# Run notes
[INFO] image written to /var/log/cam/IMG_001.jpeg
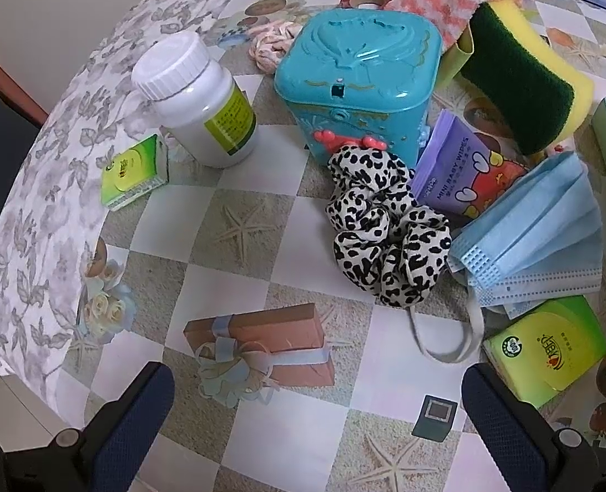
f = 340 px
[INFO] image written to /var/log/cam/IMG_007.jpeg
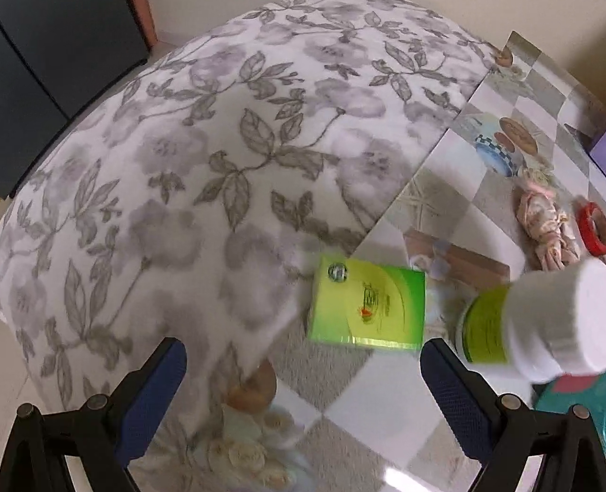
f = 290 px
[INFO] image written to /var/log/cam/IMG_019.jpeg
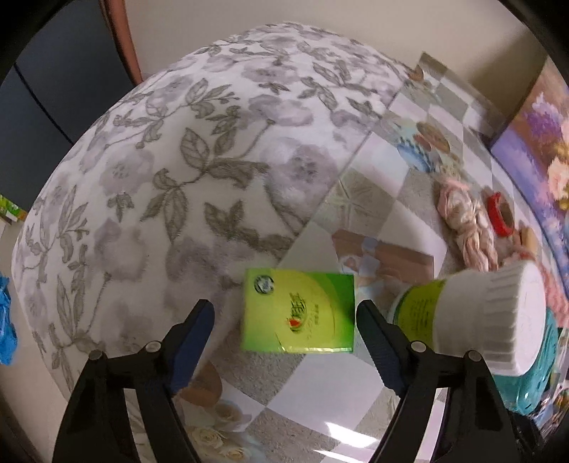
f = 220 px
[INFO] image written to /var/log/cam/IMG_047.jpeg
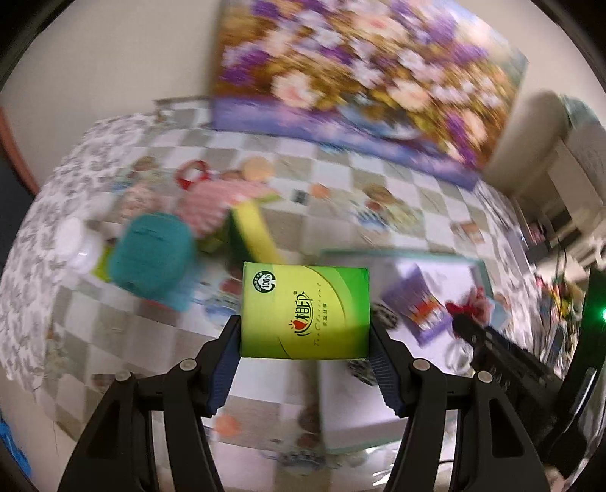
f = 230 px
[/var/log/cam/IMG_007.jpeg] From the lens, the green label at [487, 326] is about 129 mm away.
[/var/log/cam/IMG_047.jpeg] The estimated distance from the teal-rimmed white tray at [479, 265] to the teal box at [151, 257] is 460 mm.
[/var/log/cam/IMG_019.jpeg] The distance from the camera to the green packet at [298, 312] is 113 mm.
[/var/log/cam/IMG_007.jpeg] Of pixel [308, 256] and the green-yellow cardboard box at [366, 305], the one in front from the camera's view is the green-yellow cardboard box at [366, 305].
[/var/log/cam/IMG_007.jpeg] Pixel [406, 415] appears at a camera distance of 149 mm.
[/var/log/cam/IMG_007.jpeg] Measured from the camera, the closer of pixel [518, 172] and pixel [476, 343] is pixel [476, 343].
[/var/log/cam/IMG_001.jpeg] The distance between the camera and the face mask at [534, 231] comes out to 134 mm.
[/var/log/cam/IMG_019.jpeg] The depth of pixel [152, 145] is 166 mm.
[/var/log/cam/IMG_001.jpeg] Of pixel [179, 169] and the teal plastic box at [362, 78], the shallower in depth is the teal plastic box at [362, 78].
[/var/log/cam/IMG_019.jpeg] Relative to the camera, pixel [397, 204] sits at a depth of 163 mm.
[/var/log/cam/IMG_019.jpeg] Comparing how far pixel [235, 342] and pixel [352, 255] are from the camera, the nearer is pixel [235, 342].
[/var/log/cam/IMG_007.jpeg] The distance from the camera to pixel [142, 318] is 170 mm.
